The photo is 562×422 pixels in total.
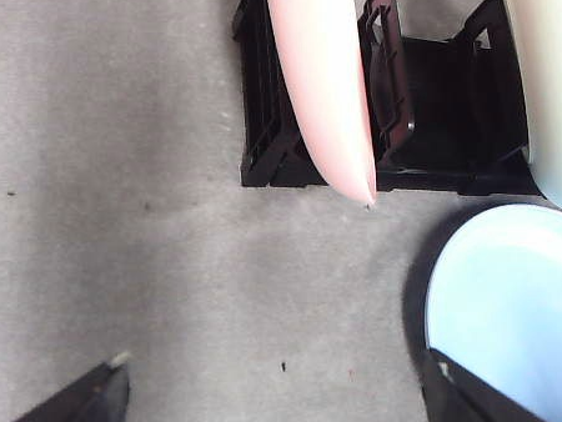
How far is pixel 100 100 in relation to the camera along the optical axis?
345 millimetres

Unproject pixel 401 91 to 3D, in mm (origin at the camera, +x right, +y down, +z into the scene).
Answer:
(71, -71, 340)

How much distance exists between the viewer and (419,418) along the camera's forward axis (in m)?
0.341

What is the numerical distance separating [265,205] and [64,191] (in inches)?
4.64

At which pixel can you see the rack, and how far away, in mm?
(442, 96), 417 mm

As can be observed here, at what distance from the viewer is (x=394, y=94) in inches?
13.71

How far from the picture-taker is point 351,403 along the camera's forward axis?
331 millimetres

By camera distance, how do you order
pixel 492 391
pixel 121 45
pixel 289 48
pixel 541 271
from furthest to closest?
pixel 541 271 → pixel 121 45 → pixel 289 48 → pixel 492 391

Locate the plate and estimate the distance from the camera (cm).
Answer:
[548, 321], 39.0 cm

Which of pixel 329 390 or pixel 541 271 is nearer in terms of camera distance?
pixel 329 390

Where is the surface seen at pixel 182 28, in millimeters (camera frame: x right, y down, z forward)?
(-65, -121, 379)

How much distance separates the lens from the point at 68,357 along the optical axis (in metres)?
0.292

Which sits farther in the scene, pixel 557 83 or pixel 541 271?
pixel 541 271

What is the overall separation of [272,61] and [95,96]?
0.114 m

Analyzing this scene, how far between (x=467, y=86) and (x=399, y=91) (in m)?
0.091

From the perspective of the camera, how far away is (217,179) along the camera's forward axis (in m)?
0.352

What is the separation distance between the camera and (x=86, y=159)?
330mm

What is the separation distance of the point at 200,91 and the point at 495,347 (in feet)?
0.832

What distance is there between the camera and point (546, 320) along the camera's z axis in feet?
1.279
